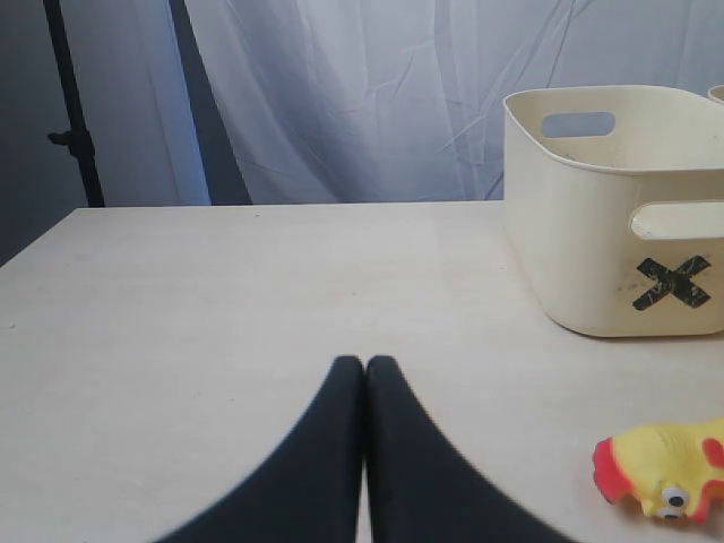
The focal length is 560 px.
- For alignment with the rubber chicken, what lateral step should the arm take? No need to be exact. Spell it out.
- one hundred fifty-seven millimetres to the right
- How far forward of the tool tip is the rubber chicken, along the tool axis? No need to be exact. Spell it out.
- one hundred thirty-one millimetres
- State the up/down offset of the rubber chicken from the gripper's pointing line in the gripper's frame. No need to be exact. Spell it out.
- one hundred thirty-six millimetres down
